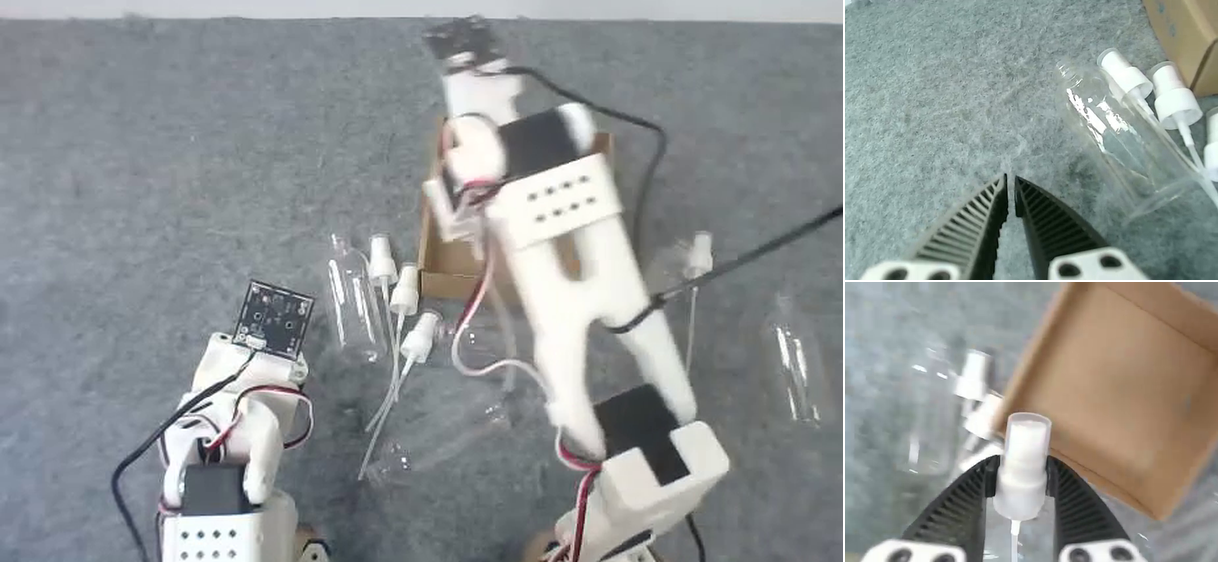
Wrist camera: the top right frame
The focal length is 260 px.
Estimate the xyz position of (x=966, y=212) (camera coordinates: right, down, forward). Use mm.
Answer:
(-24, 27, 100)

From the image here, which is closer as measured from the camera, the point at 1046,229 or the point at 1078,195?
the point at 1046,229

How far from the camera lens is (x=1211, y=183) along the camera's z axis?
0.481 feet

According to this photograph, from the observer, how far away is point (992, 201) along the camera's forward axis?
0.108m

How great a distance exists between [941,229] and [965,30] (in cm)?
27.6

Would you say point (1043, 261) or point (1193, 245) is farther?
point (1193, 245)

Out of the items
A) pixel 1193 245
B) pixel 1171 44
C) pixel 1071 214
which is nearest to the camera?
pixel 1071 214

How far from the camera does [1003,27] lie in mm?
296

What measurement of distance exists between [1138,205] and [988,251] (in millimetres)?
99

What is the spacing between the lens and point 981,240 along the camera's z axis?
8.5 centimetres

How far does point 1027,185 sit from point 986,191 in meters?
0.020

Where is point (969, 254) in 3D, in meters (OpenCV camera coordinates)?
(-0.019, 0.034, 0.080)

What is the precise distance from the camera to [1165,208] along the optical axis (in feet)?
0.484

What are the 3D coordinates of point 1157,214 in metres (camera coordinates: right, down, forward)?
(0.071, 0.040, 0.148)

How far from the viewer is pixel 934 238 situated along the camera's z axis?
0.287 feet

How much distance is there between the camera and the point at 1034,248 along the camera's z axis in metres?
0.088

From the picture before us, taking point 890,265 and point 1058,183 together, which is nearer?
point 890,265

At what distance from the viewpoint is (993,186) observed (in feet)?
0.399

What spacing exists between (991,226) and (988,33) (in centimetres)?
25.6

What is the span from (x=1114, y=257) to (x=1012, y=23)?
278 millimetres

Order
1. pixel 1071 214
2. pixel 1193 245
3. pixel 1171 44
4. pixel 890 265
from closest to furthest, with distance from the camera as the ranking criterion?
pixel 890 265 < pixel 1071 214 < pixel 1193 245 < pixel 1171 44

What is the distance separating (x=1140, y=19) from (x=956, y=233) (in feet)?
0.767

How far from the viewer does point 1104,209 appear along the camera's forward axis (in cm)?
15.8
